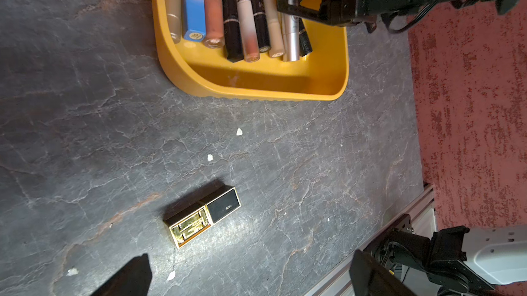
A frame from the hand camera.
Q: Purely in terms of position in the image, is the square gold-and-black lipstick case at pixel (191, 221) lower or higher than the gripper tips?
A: The square gold-and-black lipstick case at pixel (191, 221) is higher in the image.
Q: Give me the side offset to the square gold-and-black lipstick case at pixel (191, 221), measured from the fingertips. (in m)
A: The left/right gap between the gripper fingers and the square gold-and-black lipstick case at pixel (191, 221) measures 0.057 meters left.
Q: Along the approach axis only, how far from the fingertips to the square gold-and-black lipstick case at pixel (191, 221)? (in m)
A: Measured along the approach axis, the fingertips are short of the square gold-and-black lipstick case at pixel (191, 221) by 0.088 meters.
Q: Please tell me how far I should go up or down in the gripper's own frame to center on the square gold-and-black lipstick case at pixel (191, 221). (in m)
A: The up/down offset of the square gold-and-black lipstick case at pixel (191, 221) from the tool axis, in the tool frame, is 0.065 meters down.
